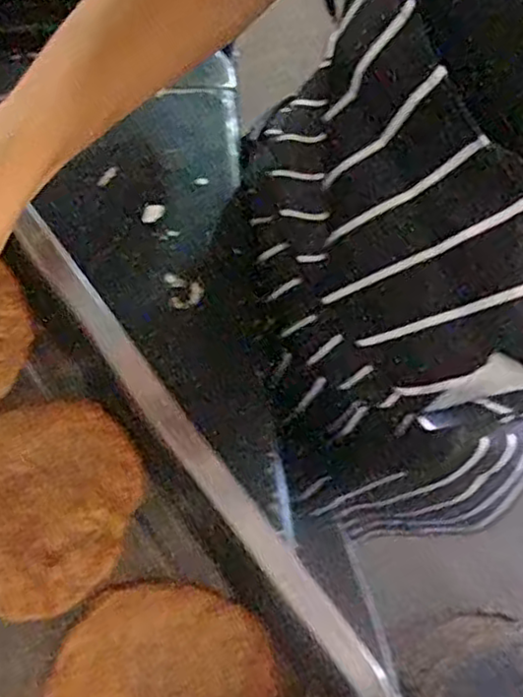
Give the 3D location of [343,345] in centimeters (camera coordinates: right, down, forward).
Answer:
(4.6, -0.5, 41.7)

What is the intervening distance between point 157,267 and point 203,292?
33mm

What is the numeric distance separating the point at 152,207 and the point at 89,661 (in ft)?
0.838

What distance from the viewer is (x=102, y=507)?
0.369 m

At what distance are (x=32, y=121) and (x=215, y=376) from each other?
7.95 inches

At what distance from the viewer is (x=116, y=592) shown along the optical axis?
362 millimetres

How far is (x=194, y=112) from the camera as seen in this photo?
1.457ft

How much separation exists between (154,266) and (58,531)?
16.2 centimetres

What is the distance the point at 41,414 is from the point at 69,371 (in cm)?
3.3

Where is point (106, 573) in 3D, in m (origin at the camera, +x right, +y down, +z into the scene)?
(-0.082, 0.115, 0.364)

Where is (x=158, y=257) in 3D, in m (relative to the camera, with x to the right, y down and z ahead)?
(-0.066, -0.058, 0.417)

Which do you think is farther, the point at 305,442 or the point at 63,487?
the point at 305,442

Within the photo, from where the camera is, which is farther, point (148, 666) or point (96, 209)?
point (96, 209)

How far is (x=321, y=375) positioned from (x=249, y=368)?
0.043 metres

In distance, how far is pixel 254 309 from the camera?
0.423m

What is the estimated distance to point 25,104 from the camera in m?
0.263

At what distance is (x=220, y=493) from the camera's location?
0.404m

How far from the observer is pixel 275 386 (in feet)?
1.379

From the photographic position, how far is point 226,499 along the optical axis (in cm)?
40.3

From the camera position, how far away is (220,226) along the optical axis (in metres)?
0.427
